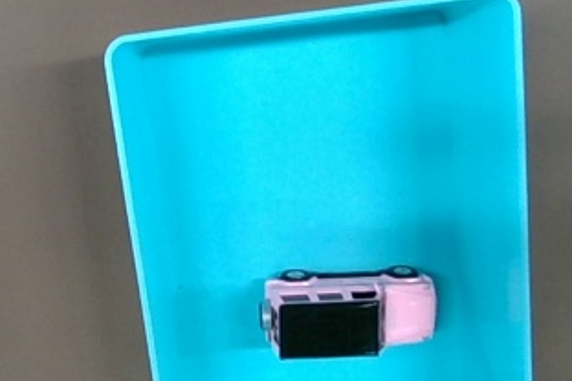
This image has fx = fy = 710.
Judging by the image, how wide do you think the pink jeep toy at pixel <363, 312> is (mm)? about 59mm
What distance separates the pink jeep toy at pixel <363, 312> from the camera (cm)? about 48.2cm
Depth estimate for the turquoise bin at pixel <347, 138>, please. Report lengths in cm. about 52.0cm
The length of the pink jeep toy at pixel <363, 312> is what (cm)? about 12.3cm
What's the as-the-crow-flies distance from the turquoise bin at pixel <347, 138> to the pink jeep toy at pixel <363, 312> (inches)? about 4.9in
